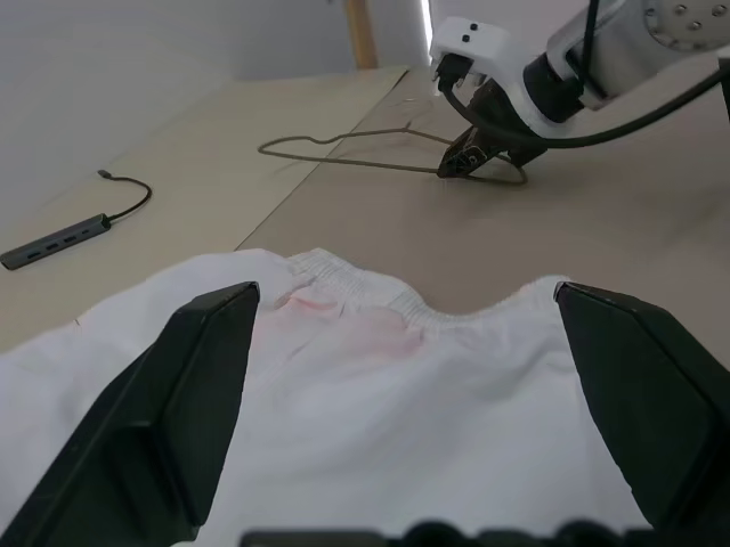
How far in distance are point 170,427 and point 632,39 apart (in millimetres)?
318

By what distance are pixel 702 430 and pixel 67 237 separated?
578 millimetres

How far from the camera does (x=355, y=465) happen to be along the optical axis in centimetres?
22.2

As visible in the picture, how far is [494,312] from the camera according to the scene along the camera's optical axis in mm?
279

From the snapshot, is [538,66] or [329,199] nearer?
[538,66]

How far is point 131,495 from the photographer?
60 millimetres

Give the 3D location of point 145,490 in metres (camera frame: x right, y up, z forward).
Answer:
(-0.030, -0.030, 0.062)

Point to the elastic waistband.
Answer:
(365,290)

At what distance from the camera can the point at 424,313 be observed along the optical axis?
0.968 ft

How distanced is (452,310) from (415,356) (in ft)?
0.177

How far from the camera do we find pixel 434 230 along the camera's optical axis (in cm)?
37.7

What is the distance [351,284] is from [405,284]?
0.134ft

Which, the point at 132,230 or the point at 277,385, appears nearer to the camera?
the point at 277,385

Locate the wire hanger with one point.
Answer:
(389,150)

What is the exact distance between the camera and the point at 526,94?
12.38 inches

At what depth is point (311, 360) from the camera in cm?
27.7

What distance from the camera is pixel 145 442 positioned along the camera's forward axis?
0.060 metres

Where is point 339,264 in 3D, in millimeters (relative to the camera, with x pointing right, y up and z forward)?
(-19, 7, 345)

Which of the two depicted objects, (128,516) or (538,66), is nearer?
(128,516)
